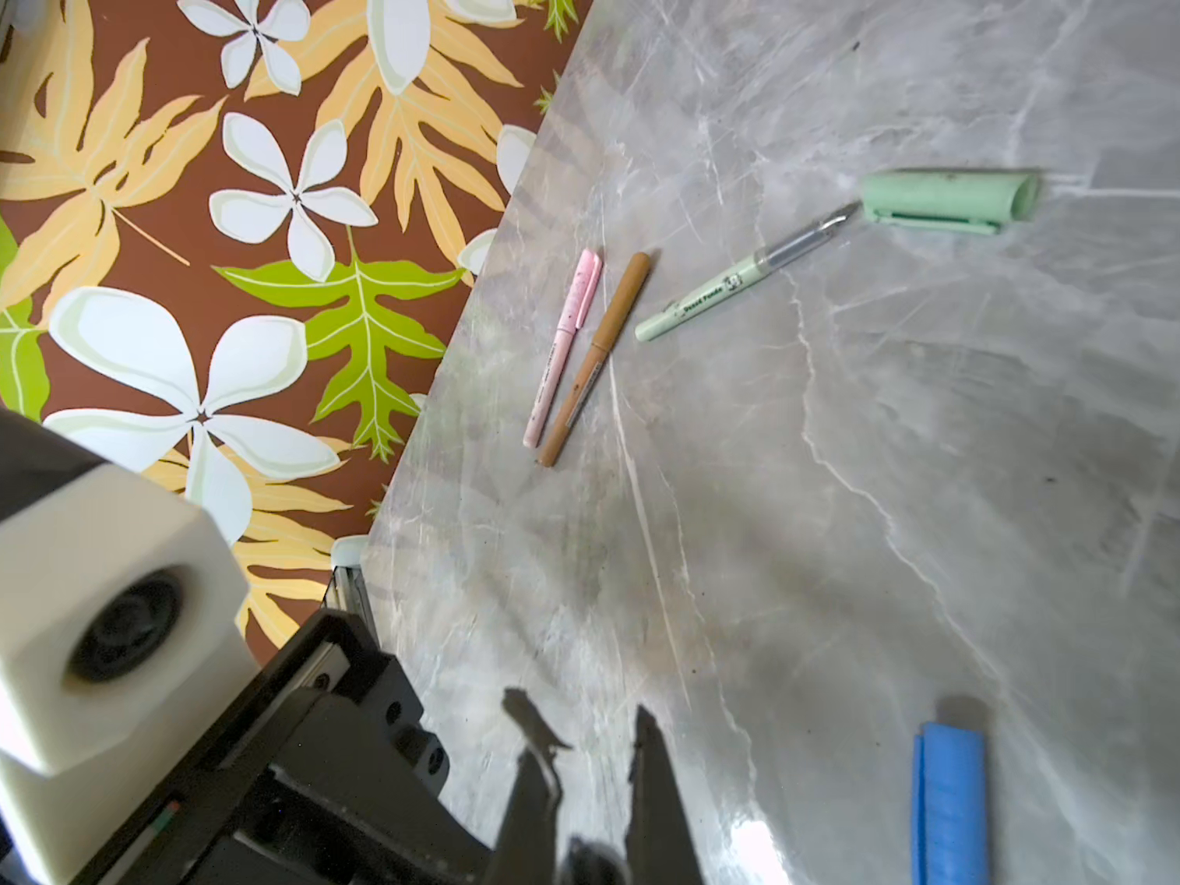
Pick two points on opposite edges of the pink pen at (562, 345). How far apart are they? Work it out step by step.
Physical span ≈ 13.5 cm
Edge pixels: (528, 447), (594, 253)
Span in the image = sqrt((594 - 528)^2 + (447 - 253)^2) = 205 px
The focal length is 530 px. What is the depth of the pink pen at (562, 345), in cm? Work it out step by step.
Depth = focal length * physical span / span in the image = 530 * 13.5 / 205 = 34.9 cm
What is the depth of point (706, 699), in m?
0.211
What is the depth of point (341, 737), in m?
0.127
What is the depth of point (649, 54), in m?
0.404
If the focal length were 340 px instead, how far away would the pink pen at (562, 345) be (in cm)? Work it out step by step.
Depth = focal length * physical span / span in the image = 340 * 13.5 / 205 = 22.4 cm
